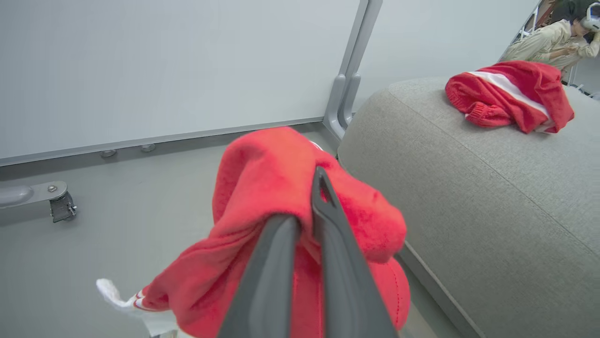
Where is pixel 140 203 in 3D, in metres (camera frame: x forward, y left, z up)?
(0.523, 0.376, -0.099)

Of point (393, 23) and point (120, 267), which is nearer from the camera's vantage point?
point (120, 267)

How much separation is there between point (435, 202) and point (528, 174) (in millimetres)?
132

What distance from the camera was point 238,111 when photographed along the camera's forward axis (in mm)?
648

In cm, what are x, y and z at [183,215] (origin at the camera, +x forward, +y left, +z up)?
(52.5, 27.4, -12.7)

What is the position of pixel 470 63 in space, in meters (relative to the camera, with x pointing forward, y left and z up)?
(1.054, -0.796, 0.461)

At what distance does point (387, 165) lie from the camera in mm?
466

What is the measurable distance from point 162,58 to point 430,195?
1.939 ft

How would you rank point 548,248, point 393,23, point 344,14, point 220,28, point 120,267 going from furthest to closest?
point 393,23 → point 344,14 → point 220,28 → point 120,267 → point 548,248

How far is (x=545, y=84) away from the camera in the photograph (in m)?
0.354

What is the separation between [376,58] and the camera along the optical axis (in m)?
0.765

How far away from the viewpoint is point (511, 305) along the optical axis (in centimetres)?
31.8

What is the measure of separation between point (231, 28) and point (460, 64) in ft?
3.378

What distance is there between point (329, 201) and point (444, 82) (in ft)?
1.822

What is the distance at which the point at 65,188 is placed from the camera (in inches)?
17.19

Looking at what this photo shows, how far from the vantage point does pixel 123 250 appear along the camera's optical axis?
44.4cm

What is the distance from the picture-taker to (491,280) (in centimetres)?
33.6

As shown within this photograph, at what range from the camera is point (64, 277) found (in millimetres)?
388

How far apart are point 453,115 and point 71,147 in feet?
2.649

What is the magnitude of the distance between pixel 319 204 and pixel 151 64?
0.549m

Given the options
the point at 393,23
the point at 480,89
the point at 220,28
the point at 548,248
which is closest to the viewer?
the point at 548,248

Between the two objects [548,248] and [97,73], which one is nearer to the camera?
[548,248]

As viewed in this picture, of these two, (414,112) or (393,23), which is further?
(393,23)
